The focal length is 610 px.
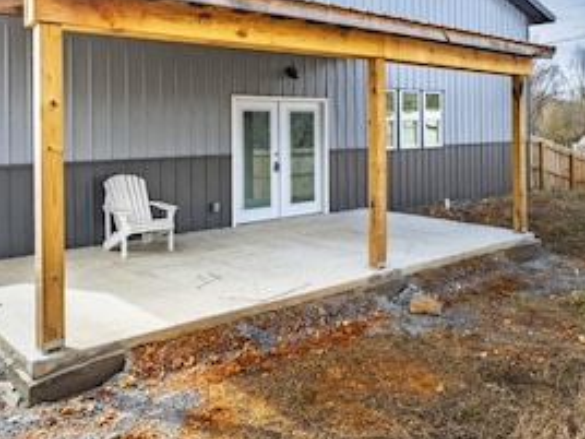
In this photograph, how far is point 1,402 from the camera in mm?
4330

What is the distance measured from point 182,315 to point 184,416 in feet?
3.98

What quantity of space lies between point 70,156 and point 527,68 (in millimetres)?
5706

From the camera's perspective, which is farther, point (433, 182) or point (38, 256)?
point (433, 182)

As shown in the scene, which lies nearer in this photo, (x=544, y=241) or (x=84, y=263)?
(x=84, y=263)

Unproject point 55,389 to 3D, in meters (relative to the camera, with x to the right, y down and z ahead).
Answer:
(-1.40, 1.01, 4.31)

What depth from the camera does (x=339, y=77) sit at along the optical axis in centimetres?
977

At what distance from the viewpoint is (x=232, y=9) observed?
474 cm

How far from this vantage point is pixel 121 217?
7.15m

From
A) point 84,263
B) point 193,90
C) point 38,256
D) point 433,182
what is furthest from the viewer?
point 433,182

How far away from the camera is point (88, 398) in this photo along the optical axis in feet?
14.2

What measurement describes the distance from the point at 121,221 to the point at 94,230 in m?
0.93

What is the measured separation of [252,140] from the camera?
8.98 metres

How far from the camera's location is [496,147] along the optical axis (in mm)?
12545

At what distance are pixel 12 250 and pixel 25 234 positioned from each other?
0.19 m

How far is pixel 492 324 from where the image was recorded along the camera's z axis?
5375 mm

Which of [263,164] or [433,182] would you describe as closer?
[263,164]

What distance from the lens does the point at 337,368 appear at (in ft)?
15.1

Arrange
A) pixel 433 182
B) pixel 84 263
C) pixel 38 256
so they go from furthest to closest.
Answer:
1. pixel 433 182
2. pixel 84 263
3. pixel 38 256

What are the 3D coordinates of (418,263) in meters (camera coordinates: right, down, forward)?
(1.39, 0.45, 6.56)

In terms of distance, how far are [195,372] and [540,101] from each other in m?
34.2

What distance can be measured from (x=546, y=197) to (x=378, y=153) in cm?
806

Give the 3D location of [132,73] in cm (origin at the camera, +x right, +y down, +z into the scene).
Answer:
(-188, -183, 777)
